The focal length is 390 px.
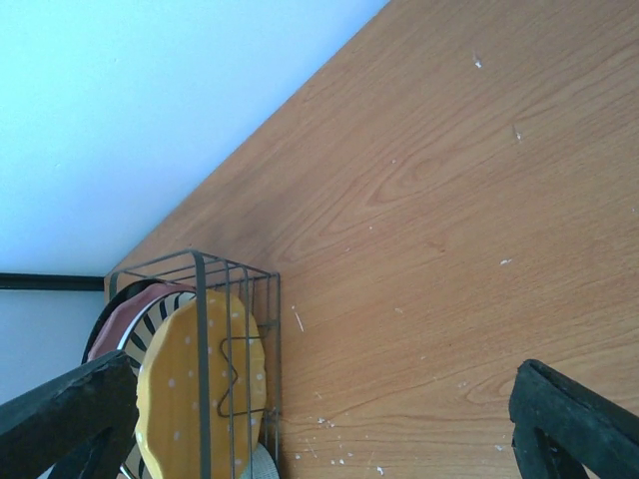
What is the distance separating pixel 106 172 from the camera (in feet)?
1.894

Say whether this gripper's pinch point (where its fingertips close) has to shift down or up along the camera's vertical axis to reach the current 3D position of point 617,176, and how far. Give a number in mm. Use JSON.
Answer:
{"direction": "up", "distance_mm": 73}

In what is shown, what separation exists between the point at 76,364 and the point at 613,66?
104.4 cm

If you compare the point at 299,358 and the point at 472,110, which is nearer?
the point at 472,110

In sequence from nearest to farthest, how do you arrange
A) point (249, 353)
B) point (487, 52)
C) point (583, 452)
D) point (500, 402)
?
point (583, 452) < point (500, 402) < point (487, 52) < point (249, 353)

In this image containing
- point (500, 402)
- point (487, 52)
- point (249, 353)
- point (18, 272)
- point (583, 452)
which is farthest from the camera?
point (18, 272)

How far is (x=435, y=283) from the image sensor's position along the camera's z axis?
334mm

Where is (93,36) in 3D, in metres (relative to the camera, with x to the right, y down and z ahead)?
(-0.222, -0.198, 0.379)

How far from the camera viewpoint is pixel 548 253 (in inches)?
10.87

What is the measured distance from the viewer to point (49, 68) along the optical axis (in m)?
0.401

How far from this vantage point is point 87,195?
620 mm

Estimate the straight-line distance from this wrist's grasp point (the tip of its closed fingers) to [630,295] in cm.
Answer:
24.3

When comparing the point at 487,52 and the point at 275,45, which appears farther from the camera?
the point at 275,45

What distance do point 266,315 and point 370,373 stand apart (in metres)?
0.163

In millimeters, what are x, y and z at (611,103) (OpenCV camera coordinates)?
(196, -90, 258)

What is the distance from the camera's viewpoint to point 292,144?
0.490 meters

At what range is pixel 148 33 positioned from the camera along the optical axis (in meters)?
0.389

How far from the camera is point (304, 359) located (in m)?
0.433

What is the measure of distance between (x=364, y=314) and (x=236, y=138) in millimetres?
332

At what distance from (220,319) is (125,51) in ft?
0.975

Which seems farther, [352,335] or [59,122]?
[59,122]

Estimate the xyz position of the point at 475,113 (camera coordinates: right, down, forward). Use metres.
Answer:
(0.131, -0.104, 0.326)

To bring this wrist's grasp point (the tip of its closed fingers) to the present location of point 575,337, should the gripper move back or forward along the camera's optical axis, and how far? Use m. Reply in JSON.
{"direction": "forward", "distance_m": 0.164}

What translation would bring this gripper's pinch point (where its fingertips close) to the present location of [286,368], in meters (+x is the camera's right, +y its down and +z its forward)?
(-0.040, 0.119, 0.355)

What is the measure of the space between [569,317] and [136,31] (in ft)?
1.491

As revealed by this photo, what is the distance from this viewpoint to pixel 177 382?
1.143 ft

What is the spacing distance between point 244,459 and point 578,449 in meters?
0.402
